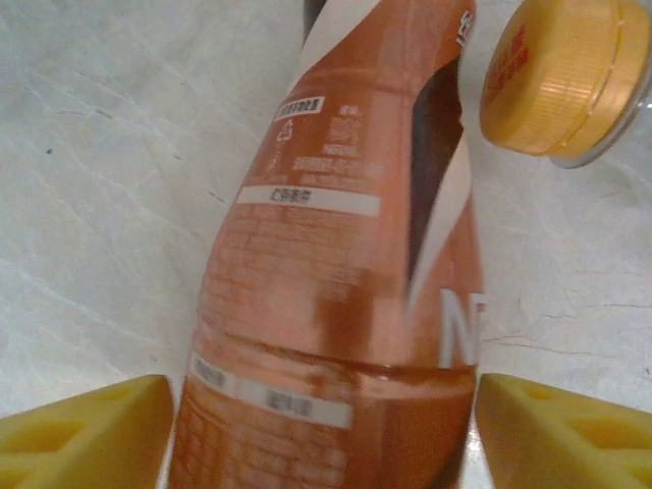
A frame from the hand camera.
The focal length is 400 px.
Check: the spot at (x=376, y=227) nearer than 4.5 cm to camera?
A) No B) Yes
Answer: A
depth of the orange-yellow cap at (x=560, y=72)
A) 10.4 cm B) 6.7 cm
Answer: B
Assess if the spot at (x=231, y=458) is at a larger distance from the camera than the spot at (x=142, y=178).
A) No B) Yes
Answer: A
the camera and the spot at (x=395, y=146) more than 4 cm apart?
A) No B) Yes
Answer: B
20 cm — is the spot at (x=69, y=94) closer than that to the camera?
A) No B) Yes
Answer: B
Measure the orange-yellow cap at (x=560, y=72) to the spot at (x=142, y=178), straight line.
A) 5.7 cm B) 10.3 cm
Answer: B
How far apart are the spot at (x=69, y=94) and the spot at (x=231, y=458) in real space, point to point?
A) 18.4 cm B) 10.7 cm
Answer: B
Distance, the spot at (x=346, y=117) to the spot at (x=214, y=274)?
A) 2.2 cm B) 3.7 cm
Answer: B
